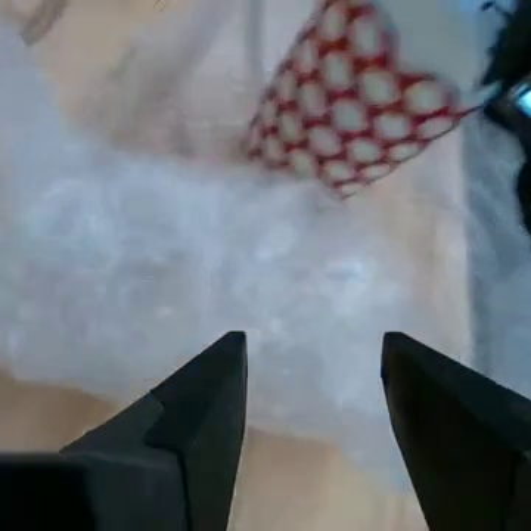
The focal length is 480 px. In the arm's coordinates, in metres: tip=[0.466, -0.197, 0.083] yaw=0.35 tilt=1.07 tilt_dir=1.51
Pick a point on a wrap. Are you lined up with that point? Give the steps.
Wrap: pixel (168, 252)
Where the gripper would land, going straight down: (171, 430)
Gap right in the image ≈ -0.015 m
Gap up in the image ≈ 0.062 m
Image right, in the arm's axes = (cos(yaw), sin(yaw)) = (cos(0.35), sin(0.35)) = (0.939, 0.343)
Image up, in the arm's axes = (-sin(yaw), cos(yaw)) = (-0.343, 0.939)
Move = gap right * image right + gap up * image up = -0.015 * (0.939, 0.343) + 0.062 * (-0.343, 0.939) = (-0.035, 0.053) m
New position = tip + move = (0.466, -0.197) + (-0.035, 0.053) = (0.431, -0.144) m
Length of the move = sqrt((-0.035)^2 + 0.053^2) = 0.064 m
Lined up (within 0.02 m)? 0.064 >= 0.02, so no
